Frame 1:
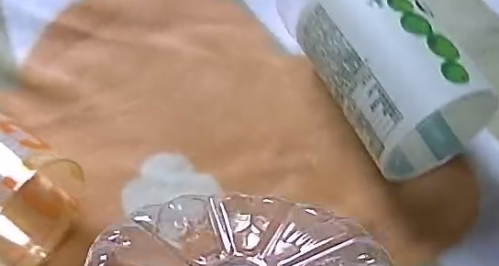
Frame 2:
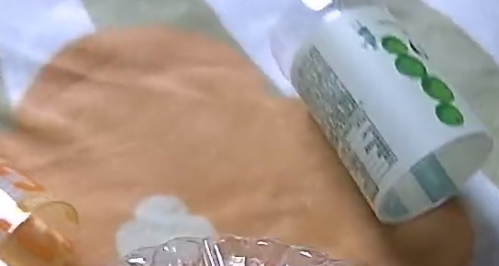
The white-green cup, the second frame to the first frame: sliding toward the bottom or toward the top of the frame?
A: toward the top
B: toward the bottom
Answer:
A
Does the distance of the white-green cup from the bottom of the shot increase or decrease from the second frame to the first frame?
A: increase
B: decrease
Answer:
A
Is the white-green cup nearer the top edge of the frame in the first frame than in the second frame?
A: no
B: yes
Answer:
B
